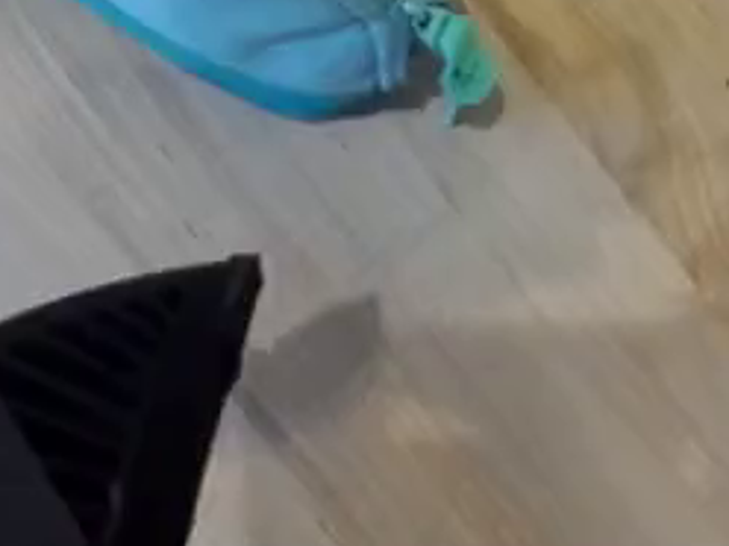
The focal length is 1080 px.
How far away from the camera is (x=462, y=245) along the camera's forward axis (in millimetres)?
342

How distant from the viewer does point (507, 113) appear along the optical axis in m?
0.34

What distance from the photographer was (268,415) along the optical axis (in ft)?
1.13

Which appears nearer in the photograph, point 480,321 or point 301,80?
point 301,80

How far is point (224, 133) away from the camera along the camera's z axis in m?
0.34

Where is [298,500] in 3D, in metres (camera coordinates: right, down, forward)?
(-0.019, 0.070, 0.344)

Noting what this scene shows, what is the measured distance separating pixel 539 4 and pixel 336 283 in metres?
0.11

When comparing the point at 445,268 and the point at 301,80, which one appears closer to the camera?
the point at 301,80

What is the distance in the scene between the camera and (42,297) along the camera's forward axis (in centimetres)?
34.7

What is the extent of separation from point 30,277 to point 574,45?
0.18 meters

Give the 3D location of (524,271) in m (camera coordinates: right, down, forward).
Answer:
(0.051, -0.001, 0.341)

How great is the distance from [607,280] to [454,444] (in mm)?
71

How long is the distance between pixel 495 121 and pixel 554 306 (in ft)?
0.20

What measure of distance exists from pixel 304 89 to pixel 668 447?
160mm

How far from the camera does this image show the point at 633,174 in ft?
1.11

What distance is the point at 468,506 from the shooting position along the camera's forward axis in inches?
13.44

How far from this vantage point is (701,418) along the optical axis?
338mm

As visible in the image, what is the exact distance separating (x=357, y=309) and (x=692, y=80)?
0.13 metres

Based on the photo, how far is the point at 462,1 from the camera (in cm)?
34.2

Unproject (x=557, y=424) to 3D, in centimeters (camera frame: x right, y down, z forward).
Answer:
(6.1, 4.8, 34.0)
